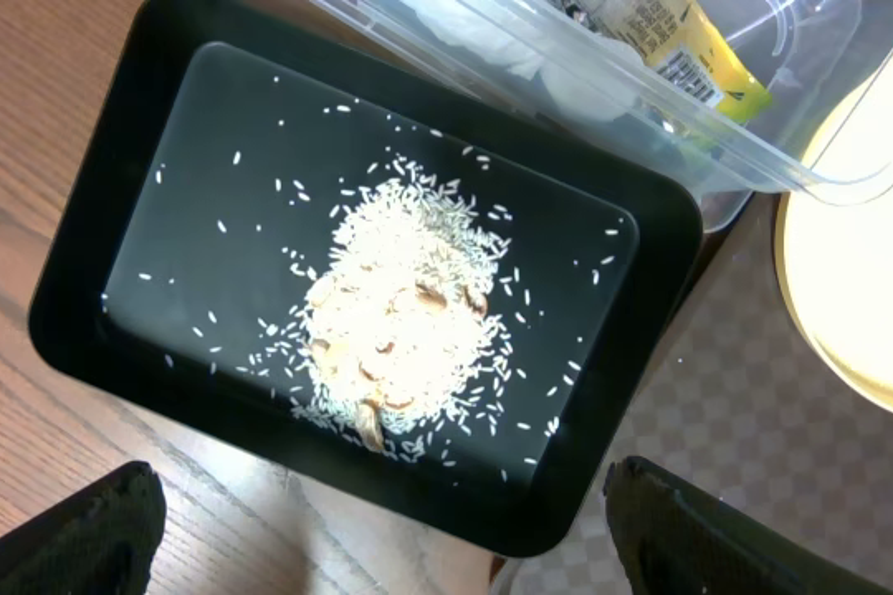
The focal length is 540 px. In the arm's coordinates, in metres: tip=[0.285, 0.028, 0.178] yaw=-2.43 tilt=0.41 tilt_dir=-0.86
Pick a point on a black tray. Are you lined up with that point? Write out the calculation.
Black tray: pixel (227, 73)
Where the gripper would land: (377, 347)
Error right in the image: about -0.078 m
Error up in the image: about 0.140 m
Image right, in the arm's axes = (cos(yaw), sin(yaw)) = (cos(-2.43), sin(-2.43)) = (-0.757, -0.653)
Image up, in the arm's axes = (-sin(yaw), cos(yaw)) = (0.653, -0.757)
Move = error right * image right + error up * image up = -0.078 * (-0.757, -0.653) + 0.140 * (0.653, -0.757) = (0.150, -0.055) m
New position = tip + move = (0.285, 0.028) + (0.150, -0.055) = (0.435, -0.027) m
Length of the move = sqrt(0.150^2 + (-0.055)^2) = 0.160 m
Lined up (within 0.02 m)? 0.160 >= 0.02, so no
